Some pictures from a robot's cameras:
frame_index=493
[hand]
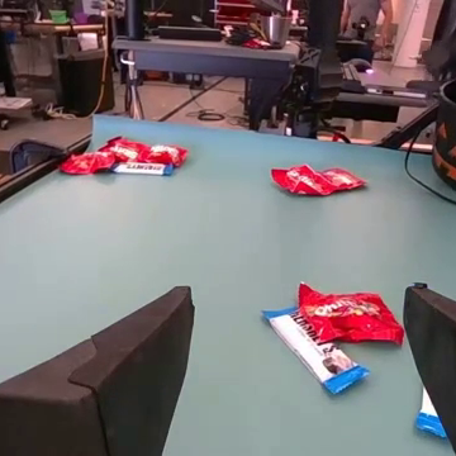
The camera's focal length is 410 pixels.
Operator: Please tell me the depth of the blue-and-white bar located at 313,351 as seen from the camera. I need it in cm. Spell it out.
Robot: Thirty centimetres
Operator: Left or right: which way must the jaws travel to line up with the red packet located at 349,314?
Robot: Right
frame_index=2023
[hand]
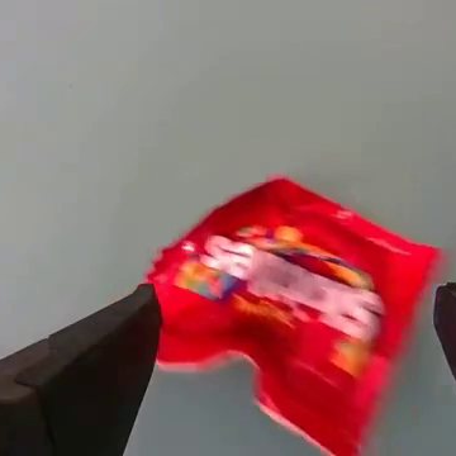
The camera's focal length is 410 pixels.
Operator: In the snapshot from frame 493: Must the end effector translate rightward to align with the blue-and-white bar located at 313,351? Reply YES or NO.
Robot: YES
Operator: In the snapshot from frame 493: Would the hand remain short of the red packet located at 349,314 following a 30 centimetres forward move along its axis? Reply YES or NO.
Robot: NO
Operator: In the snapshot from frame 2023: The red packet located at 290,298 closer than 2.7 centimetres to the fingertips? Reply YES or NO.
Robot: YES
